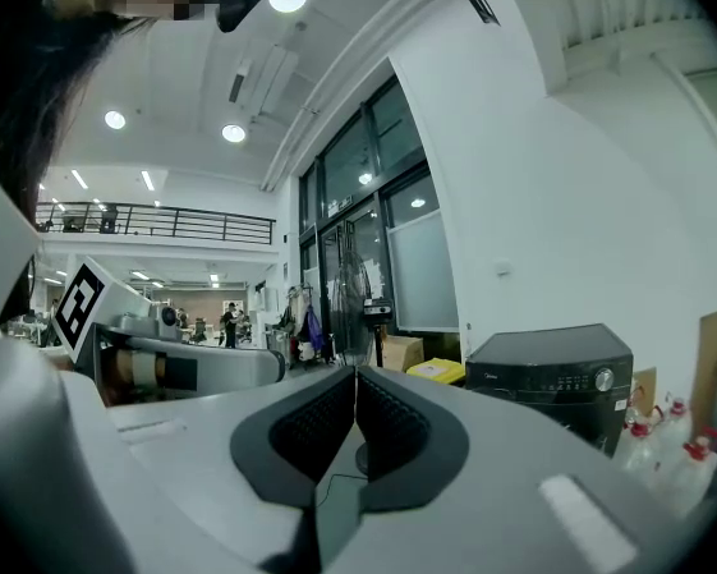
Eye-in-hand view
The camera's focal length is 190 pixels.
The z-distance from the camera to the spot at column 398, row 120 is 2214 mm.
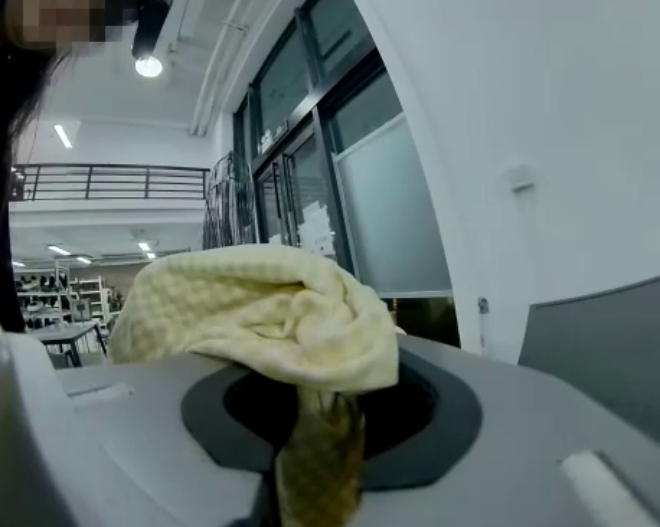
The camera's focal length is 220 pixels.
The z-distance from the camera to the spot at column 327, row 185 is 1755 mm.
